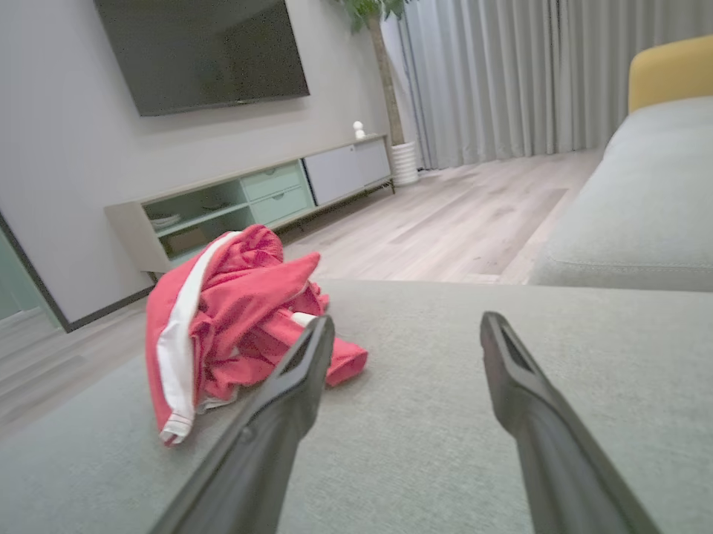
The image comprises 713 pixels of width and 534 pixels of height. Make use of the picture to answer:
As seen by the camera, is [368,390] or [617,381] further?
[368,390]

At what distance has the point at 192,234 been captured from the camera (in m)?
2.16

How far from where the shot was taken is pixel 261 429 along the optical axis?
0.07 metres

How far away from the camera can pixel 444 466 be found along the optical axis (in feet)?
0.66

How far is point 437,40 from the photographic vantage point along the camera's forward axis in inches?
137.43

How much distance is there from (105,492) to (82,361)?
1561mm

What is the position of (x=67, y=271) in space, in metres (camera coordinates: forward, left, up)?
(1.873, 1.357, -0.027)

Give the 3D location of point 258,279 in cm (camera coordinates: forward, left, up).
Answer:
(35.7, 9.0, -1.3)

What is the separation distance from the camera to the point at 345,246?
208.3 centimetres

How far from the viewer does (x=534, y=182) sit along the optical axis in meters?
2.35

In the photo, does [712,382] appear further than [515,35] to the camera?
No

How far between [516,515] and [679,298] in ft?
0.88

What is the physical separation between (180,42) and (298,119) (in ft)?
2.91

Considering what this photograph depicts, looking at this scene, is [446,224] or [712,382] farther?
[446,224]

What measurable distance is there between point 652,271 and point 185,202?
7.180 ft

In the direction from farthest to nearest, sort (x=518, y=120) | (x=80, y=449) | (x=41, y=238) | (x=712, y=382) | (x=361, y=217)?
(x=518, y=120)
(x=361, y=217)
(x=41, y=238)
(x=80, y=449)
(x=712, y=382)

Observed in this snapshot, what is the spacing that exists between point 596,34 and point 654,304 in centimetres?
342.5

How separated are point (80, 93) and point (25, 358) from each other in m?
1.25

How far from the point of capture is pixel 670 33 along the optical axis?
2.41 metres

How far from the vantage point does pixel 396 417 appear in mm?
248

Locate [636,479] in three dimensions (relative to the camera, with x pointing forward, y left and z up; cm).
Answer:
(15.6, -13.8, -10.5)

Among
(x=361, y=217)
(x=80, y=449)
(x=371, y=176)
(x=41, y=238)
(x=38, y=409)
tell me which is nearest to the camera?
(x=80, y=449)

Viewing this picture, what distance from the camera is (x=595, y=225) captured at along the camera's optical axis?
1.808 ft
